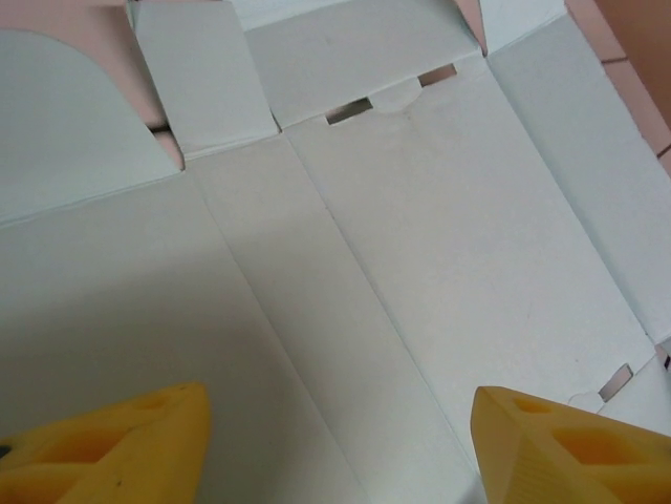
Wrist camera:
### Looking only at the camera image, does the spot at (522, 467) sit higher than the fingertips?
no

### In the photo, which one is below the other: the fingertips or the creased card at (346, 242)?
the fingertips

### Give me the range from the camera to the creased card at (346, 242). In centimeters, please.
14.1

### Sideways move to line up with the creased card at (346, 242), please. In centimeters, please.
0.3 to the right

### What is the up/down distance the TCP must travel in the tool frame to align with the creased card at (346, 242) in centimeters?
1.3 up

